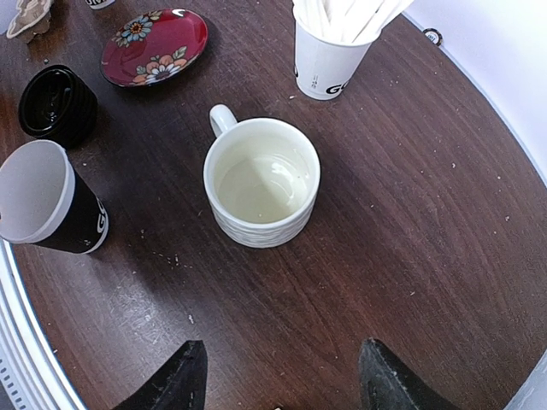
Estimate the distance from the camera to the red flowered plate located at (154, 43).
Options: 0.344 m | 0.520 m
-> 0.344 m
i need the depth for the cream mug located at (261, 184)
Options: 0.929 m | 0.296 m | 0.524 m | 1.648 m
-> 0.296 m
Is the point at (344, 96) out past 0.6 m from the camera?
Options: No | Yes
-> No
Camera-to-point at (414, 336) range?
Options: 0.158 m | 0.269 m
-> 0.269 m
